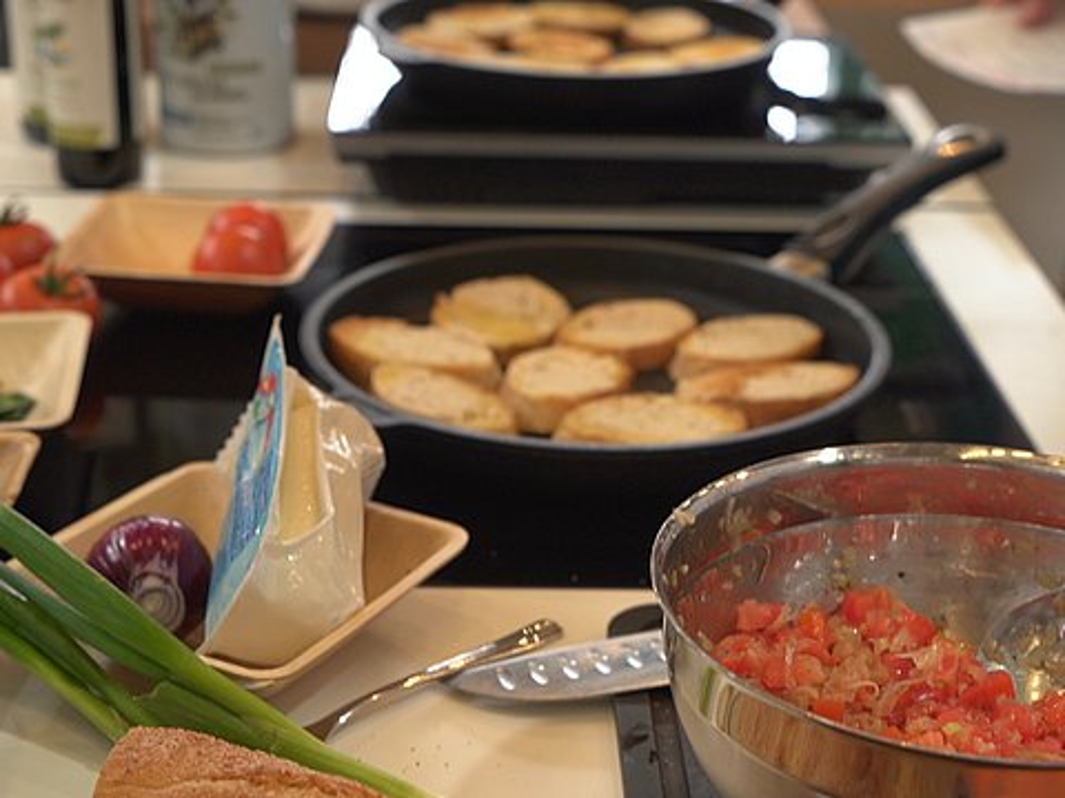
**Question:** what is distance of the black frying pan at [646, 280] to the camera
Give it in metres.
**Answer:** about 1.614 m

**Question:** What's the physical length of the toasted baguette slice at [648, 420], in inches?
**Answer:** about 3.6 in

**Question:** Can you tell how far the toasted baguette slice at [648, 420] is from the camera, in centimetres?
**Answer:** about 142.9 cm

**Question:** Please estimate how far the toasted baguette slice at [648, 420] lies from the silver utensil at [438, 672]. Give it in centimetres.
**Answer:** about 26.0 cm

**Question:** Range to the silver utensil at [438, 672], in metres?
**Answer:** about 1.211 m

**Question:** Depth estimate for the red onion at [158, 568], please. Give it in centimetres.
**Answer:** about 122.1 cm

